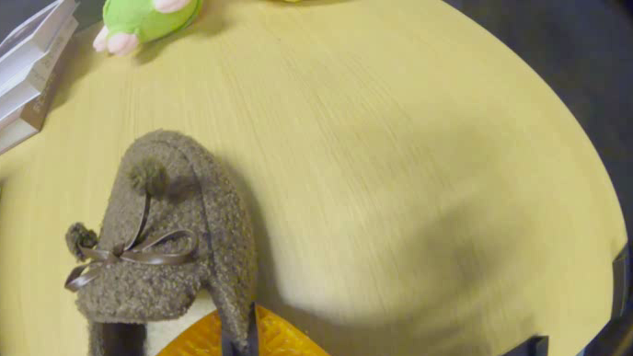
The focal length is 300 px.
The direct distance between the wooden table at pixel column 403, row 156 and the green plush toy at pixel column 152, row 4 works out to 0.31m.
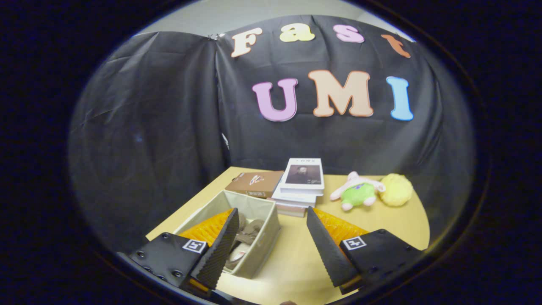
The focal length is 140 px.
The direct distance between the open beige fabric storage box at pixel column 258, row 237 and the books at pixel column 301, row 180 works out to 0.33m.
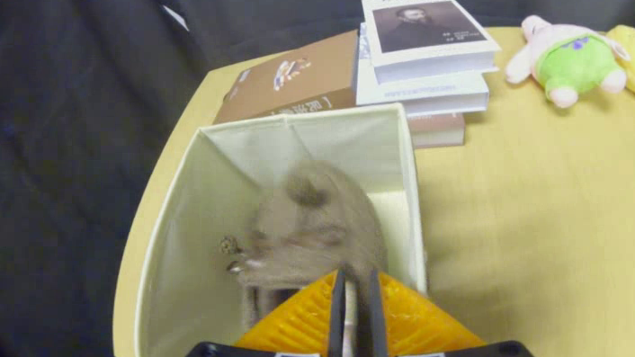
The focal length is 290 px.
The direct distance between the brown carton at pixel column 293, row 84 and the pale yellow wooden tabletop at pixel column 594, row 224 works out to 0.49m.
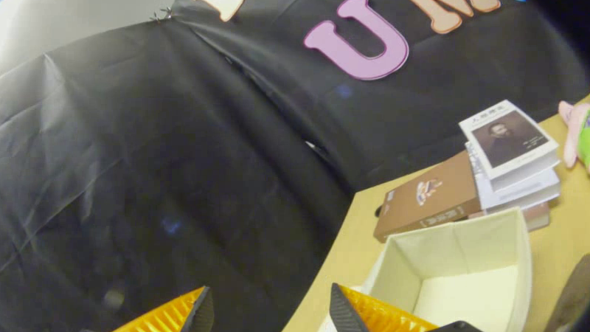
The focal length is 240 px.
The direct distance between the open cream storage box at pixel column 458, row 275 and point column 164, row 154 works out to 0.75m.
